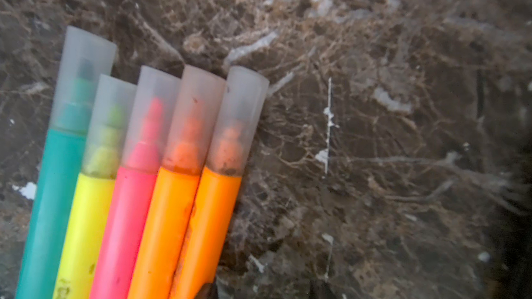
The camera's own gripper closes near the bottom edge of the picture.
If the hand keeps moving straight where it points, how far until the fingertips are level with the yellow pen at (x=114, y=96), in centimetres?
2.9 centimetres or so.
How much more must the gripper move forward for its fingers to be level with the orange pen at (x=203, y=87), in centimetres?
Around 2.6 centimetres forward.
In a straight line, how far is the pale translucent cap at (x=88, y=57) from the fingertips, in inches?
Estimated at 4.4 inches.
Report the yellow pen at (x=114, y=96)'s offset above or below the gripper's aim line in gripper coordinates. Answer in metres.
The gripper should go 0.066 metres up.
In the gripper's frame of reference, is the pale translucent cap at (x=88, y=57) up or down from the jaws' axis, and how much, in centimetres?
It's 7.8 centimetres up.
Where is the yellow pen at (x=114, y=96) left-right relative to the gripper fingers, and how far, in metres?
Estimate: 0.057 metres left.
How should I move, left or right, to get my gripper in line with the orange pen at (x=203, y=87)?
Pretty sure it's left.
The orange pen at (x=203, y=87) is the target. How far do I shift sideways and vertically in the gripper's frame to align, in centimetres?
You'd move 2.2 centimetres left and 7.0 centimetres up.
